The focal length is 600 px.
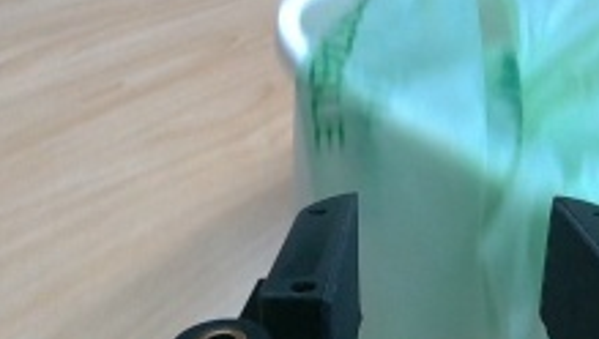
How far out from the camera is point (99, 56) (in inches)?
17.11

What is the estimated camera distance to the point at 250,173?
0.35m

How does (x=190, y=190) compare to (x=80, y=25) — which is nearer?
(x=190, y=190)

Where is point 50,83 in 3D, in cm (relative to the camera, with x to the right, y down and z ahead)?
(-15.2, -5.2, 40.6)

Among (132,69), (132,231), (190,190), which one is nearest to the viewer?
(132,231)

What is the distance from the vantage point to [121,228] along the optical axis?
12.46 inches

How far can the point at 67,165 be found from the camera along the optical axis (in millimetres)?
350

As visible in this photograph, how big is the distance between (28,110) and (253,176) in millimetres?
140

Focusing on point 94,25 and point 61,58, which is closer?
point 61,58

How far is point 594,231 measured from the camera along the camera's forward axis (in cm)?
8.2

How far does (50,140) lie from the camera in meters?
0.36

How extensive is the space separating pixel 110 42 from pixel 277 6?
0.14 metres

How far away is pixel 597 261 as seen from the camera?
0.08 metres

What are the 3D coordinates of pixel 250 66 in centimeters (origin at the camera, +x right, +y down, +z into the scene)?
(-3.2, -7.2, 44.1)

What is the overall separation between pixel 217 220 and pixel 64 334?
3.61 inches

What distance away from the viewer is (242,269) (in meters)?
0.30

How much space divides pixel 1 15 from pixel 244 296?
0.30 metres

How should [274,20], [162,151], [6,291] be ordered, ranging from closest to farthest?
[6,291]
[162,151]
[274,20]

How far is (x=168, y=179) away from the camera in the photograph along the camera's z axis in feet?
1.14

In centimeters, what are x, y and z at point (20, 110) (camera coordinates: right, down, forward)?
(-16.0, -3.3, 38.3)

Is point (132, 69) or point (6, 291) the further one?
point (132, 69)

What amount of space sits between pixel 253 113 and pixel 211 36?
0.321ft
